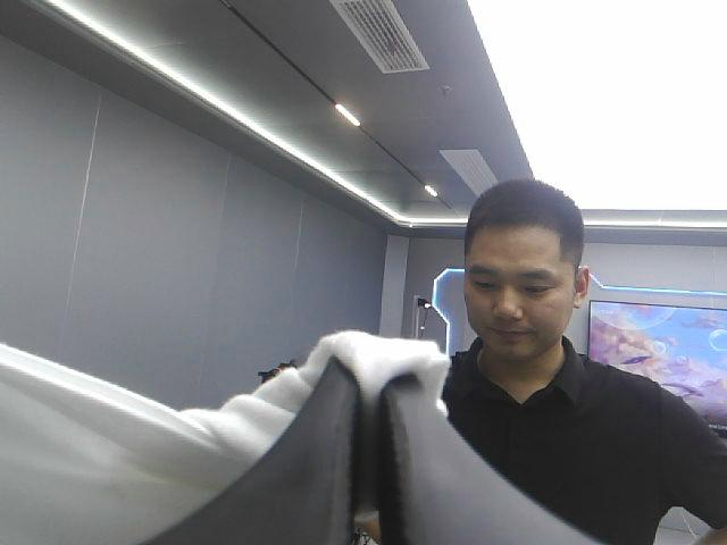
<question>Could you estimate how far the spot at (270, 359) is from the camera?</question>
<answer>404.0 centimetres</answer>
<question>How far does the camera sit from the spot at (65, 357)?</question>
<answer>264.9 centimetres</answer>
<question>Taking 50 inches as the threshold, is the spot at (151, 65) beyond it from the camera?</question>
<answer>yes</answer>
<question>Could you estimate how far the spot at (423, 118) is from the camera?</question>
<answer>301.5 centimetres</answer>
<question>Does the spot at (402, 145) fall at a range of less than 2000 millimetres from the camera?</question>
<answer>no</answer>
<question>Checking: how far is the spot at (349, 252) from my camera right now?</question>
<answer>509.3 centimetres</answer>
